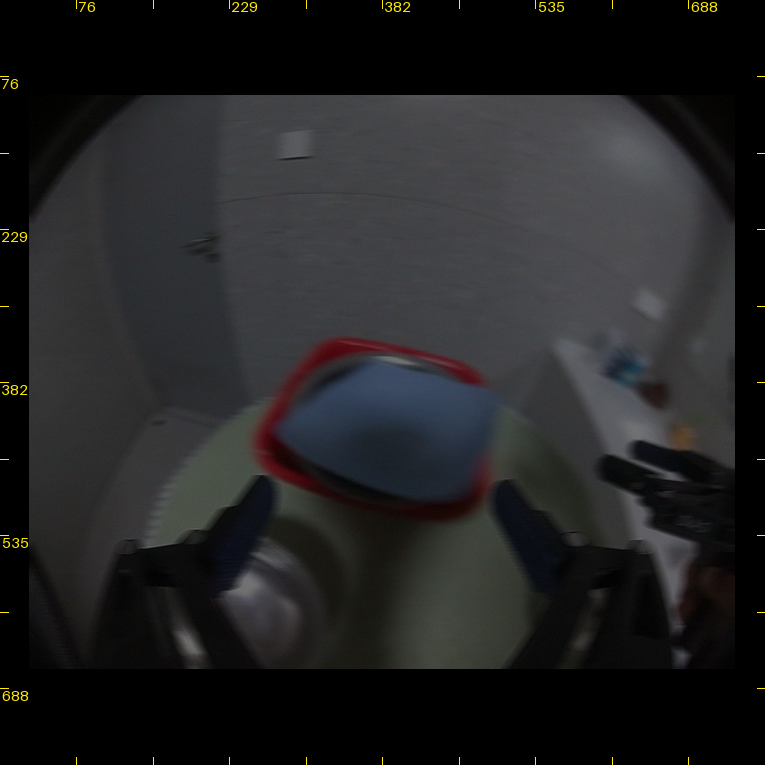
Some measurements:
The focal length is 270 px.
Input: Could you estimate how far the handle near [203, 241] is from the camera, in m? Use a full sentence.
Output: Relative to the camera, the handle near [203, 241] sits at a depth of 0.557 metres.
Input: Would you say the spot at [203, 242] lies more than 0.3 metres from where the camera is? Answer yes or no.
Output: yes
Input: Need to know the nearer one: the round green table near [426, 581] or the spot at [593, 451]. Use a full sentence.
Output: Of the round green table near [426, 581] and the spot at [593, 451], the one in front from the camera's view is the round green table near [426, 581].
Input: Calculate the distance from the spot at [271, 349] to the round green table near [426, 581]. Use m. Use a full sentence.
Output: The Euclidean distance from the spot at [271, 349] to the round green table near [426, 581] measures 0.852 metres.
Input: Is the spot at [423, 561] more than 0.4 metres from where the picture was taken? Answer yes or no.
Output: no
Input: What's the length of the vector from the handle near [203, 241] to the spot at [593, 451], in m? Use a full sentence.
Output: The distance of the handle near [203, 241] from the spot at [593, 451] is about 1.265 metres.
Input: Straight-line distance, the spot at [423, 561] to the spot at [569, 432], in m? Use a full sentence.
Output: Measured in 3D, the distance from the spot at [423, 561] to the spot at [569, 432] is 0.712 metres.
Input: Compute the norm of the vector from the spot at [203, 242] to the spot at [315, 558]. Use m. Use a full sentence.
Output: In the real scene, the spot at [203, 242] and the spot at [315, 558] are separated by 0.842 metres, point to point.
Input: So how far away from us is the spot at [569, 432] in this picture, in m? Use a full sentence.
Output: The distance between the lens and the spot at [569, 432] is 0.706 metres.
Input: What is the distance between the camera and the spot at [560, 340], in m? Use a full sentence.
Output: By my estimate, the spot at [560, 340] is 0.781 metres from the camera.
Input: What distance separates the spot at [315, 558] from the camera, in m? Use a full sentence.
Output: The estimated depth of the spot at [315, 558] from the camera is 0.227 metres.
